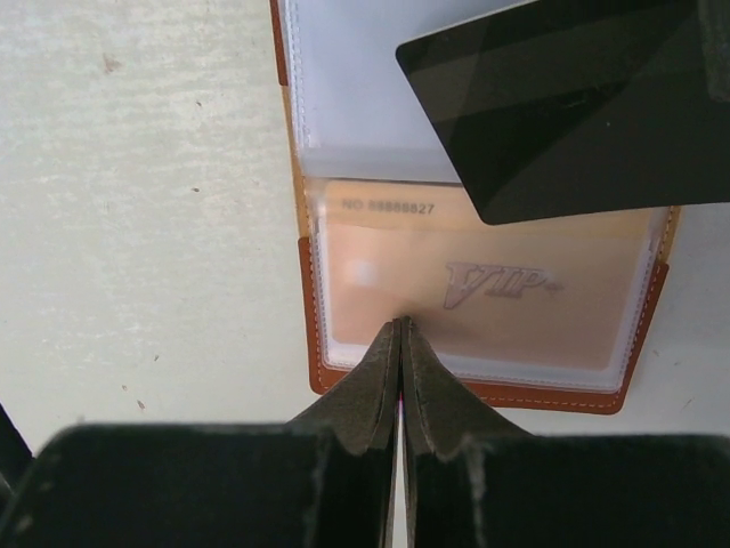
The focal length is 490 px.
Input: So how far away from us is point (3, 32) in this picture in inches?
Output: 5.1 inches
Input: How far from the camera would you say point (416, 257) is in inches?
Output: 5.4 inches
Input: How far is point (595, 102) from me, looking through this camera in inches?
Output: 3.6 inches
